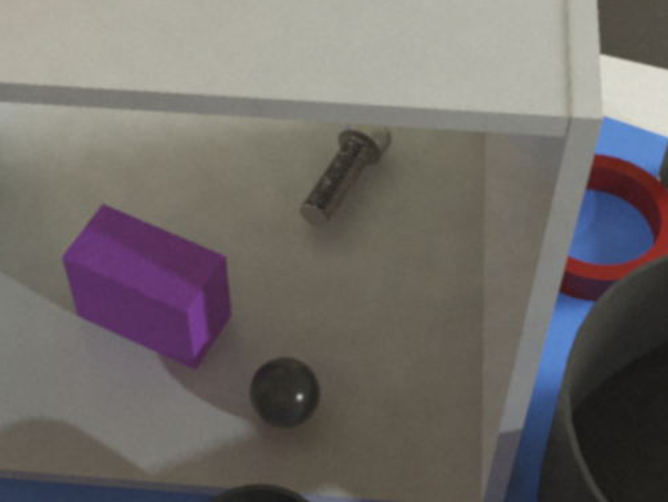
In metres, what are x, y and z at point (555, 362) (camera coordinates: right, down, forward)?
(0.130, 0.066, 0.777)

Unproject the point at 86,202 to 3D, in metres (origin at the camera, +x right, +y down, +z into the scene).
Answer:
(-0.157, -0.031, 0.830)

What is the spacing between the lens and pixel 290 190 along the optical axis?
32.95 inches

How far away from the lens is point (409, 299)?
0.789m

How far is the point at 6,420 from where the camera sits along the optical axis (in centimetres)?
73.8

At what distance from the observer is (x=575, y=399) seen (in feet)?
2.416

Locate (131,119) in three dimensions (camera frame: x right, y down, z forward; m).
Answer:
(-0.135, -0.088, 0.871)

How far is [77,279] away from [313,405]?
0.153 metres

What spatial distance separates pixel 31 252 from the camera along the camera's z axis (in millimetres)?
807

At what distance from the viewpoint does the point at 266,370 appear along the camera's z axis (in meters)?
0.716

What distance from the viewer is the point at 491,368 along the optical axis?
70.6 centimetres

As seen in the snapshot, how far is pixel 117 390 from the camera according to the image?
750 mm

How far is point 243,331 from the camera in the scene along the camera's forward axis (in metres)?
0.774
